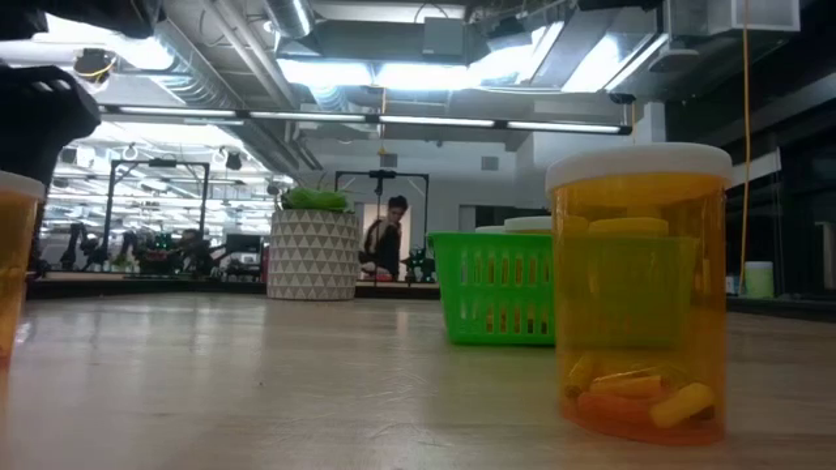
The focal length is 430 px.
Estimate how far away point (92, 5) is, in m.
0.18
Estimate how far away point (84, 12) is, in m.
0.19
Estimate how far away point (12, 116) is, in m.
0.20
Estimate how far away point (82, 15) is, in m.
0.19
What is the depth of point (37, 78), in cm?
21.6
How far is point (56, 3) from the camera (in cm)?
18.4
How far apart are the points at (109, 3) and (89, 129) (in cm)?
7.9
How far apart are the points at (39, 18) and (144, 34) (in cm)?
4.5
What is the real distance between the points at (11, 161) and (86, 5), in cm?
8.0
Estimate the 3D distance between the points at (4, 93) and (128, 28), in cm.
6.8
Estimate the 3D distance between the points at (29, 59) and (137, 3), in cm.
8.4
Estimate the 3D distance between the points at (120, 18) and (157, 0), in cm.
2.6
